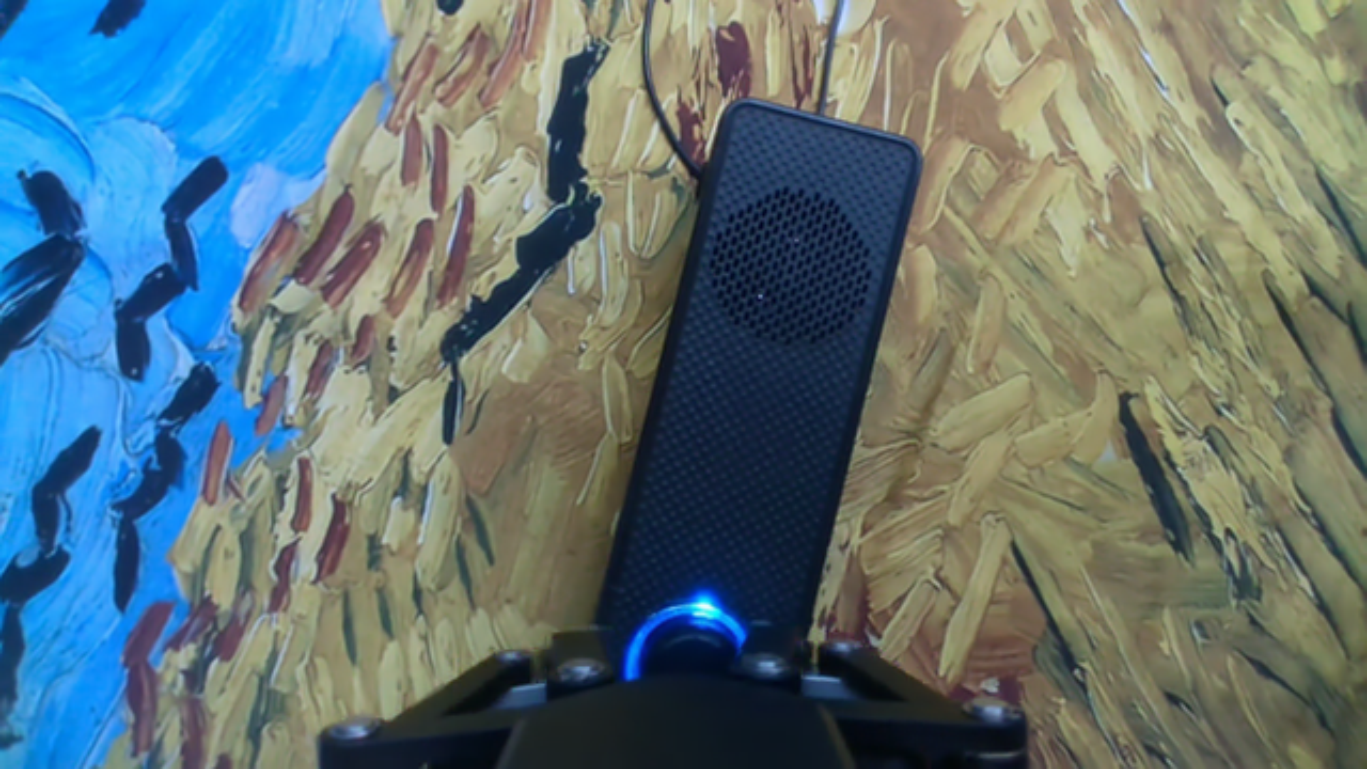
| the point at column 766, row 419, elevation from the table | 5.5 cm |
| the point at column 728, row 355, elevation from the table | 5.4 cm |
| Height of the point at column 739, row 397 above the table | 5.4 cm |
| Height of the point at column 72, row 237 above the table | 0.0 cm |
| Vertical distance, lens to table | 31.4 cm |
